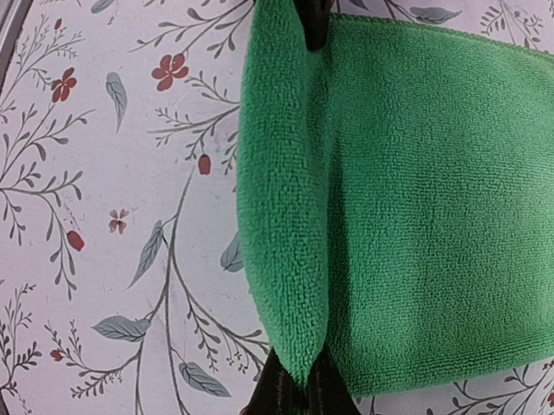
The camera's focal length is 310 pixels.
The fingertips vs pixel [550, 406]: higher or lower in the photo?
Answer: The fingertips are higher in the photo.
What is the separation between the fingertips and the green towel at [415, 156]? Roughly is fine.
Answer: 8 cm, roughly.
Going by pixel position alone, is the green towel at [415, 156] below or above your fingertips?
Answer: The green towel at [415, 156] appears above the fingertips in the 2D image.
